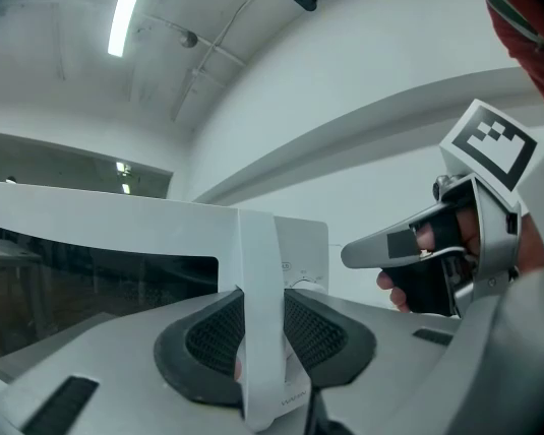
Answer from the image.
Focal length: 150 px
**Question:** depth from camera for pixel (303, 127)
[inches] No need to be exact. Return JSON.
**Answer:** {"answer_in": 26}

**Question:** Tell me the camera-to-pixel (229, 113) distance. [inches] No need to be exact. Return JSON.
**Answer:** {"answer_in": 54}

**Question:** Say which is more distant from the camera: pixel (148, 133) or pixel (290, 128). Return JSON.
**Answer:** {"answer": "pixel (148, 133)"}

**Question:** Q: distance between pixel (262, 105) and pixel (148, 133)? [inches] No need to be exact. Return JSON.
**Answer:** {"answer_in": 88}

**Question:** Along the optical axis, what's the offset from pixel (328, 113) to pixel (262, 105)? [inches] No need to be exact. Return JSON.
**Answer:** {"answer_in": 15}

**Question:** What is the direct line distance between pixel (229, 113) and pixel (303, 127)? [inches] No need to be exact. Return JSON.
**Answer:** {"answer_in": 44}

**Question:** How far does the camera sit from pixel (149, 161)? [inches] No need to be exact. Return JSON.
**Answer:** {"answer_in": 76}

